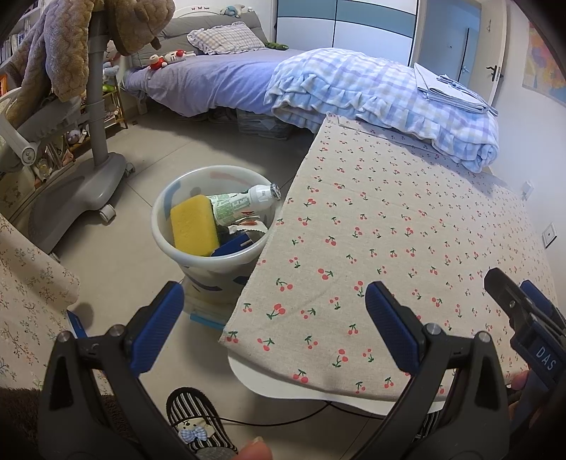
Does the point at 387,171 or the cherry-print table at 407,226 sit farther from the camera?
point at 387,171

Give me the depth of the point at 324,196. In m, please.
0.305

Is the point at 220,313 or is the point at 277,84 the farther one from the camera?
point at 277,84

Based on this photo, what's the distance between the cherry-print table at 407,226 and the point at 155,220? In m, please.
0.353

